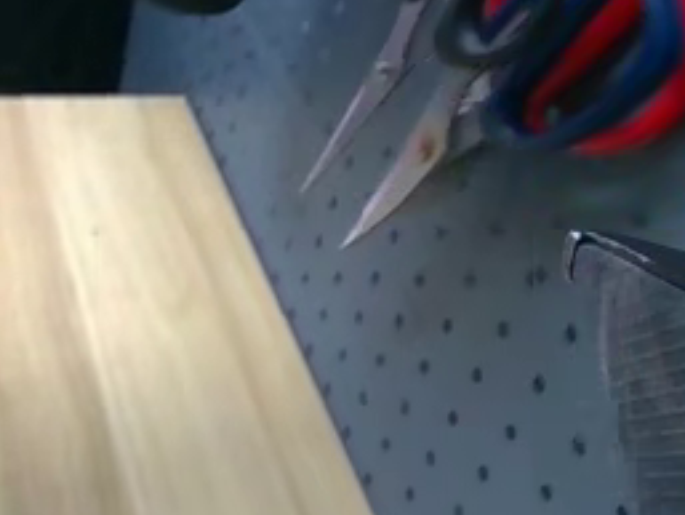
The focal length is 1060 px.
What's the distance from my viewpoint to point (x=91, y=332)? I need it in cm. 46.0
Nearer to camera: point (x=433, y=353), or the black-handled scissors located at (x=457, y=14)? black-handled scissors located at (x=457, y=14)
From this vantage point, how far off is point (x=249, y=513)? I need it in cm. 41.3
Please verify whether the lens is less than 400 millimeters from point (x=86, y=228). No.
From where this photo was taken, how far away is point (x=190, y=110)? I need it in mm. 607
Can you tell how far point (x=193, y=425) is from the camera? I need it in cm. 43.7
